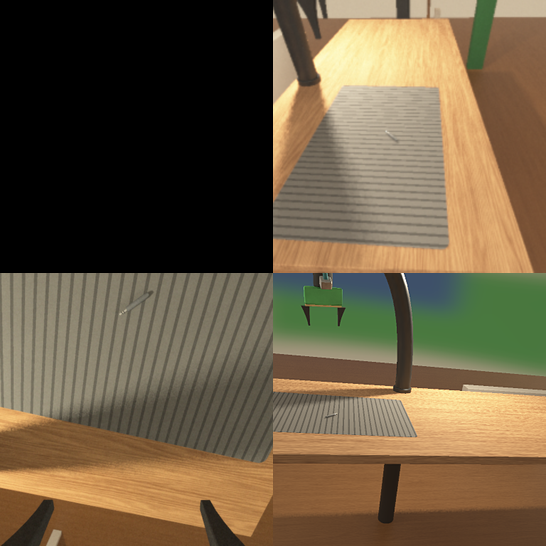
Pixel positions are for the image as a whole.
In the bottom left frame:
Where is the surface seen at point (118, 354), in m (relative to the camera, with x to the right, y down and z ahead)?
(-0.031, -0.091, 0.433)

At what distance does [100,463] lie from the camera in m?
0.529

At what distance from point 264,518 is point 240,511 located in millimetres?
1219

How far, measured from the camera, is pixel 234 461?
19.72 inches

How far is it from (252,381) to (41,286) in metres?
0.367

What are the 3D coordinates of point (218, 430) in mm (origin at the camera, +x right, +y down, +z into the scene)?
(149, 38, 475)

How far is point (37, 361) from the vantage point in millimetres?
449

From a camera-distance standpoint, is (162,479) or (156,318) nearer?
(156,318)

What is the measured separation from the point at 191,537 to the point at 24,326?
5.423ft

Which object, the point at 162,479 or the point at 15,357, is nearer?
the point at 15,357

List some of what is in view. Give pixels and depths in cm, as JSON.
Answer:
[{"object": "plug", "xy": [135, 303], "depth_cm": 39.1}]

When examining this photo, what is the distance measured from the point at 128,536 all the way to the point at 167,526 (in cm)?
27.5

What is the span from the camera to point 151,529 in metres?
1.667

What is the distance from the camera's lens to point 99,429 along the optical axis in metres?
0.496

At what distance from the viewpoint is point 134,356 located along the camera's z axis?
43.2 centimetres

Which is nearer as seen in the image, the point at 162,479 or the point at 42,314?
the point at 42,314

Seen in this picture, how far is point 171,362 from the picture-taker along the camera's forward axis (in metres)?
0.431

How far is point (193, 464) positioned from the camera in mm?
511
